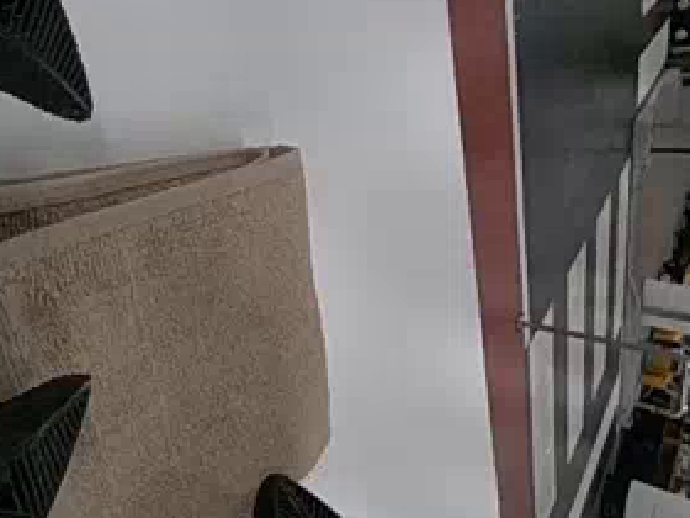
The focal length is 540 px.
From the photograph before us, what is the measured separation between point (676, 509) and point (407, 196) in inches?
293.87

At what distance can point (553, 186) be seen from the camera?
381.4cm

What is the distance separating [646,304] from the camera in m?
7.425

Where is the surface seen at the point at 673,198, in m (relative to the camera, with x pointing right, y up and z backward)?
(5.058, 0.939, -8.643)

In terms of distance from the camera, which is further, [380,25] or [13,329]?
[380,25]

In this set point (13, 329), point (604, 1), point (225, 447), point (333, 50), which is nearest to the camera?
point (13, 329)

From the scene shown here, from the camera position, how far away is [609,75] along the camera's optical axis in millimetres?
4832

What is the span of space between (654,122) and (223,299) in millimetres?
7541

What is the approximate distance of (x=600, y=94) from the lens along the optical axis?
459.1 centimetres

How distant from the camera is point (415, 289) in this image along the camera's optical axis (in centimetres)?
49.3

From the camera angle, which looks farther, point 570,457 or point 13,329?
point 570,457

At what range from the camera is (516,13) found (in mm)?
2852

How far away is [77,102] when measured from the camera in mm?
166

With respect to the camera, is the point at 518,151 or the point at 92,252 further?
the point at 518,151

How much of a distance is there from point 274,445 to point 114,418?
0.097 m

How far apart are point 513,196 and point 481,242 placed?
494 mm

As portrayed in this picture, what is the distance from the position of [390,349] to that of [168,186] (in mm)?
297

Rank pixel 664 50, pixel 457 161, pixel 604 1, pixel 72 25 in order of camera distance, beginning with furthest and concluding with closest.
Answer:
pixel 664 50 > pixel 604 1 > pixel 457 161 > pixel 72 25

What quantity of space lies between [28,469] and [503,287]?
324.8 centimetres

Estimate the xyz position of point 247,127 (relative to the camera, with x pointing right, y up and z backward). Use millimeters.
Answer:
(-56, 75, -298)

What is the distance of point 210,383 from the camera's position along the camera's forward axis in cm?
23.7

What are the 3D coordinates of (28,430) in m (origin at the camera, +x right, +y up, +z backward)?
(-0.090, -0.049, -0.145)

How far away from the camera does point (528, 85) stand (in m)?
3.150
